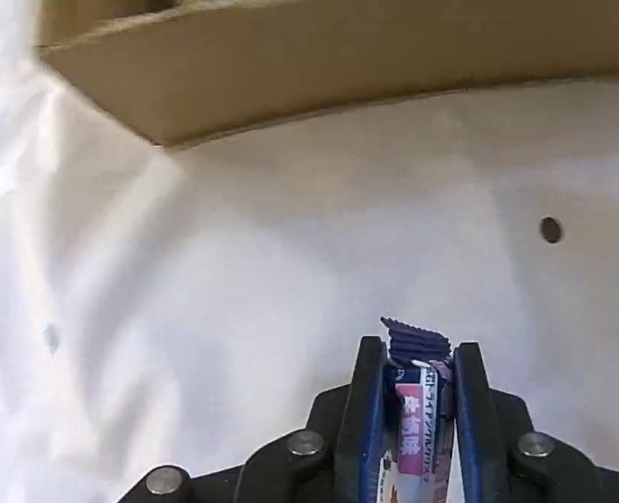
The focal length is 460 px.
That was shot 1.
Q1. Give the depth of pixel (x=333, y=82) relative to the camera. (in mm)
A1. 149 millimetres

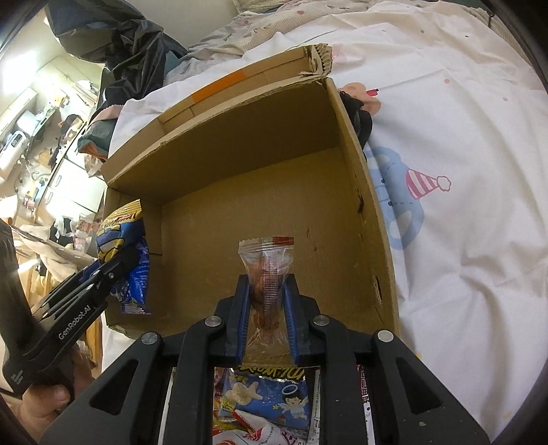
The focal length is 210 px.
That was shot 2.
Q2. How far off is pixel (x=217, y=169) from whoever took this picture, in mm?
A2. 235 millimetres

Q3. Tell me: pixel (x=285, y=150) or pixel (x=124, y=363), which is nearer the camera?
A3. pixel (x=124, y=363)

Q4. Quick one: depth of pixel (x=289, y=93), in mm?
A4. 135 millimetres

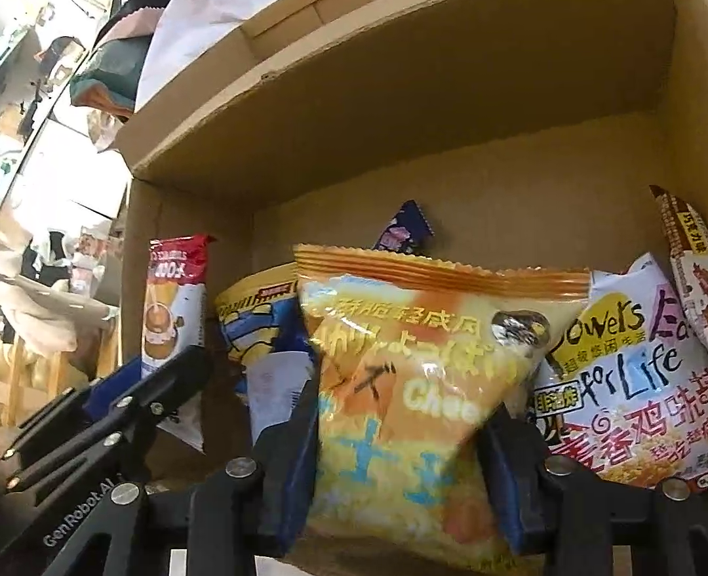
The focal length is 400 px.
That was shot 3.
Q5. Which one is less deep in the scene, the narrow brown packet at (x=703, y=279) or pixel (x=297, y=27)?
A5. the narrow brown packet at (x=703, y=279)

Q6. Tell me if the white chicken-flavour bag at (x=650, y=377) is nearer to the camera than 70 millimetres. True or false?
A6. false

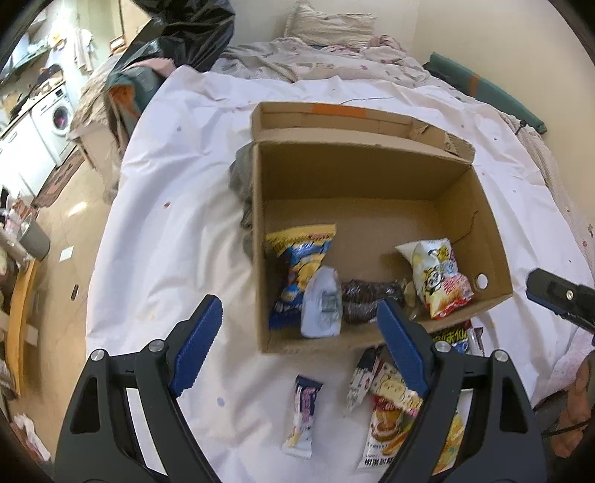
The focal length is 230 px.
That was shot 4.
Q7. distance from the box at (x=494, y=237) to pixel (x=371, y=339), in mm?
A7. 206 millimetres

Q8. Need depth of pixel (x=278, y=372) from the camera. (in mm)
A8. 206 millimetres

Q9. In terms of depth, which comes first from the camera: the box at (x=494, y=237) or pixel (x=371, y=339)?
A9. pixel (x=371, y=339)

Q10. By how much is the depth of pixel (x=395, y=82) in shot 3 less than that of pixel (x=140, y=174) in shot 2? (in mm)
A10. 63 millimetres

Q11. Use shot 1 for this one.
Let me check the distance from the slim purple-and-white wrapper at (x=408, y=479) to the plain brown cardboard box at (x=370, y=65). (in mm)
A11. 120 millimetres

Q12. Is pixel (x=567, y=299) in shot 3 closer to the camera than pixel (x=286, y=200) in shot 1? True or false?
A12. true

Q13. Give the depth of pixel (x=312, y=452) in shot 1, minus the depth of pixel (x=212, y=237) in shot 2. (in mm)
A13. -176 millimetres

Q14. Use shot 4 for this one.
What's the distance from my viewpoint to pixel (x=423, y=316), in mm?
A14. 235 millimetres

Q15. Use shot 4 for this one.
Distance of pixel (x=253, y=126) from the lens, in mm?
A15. 201 millimetres

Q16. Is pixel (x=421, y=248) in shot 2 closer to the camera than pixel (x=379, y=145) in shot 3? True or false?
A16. true

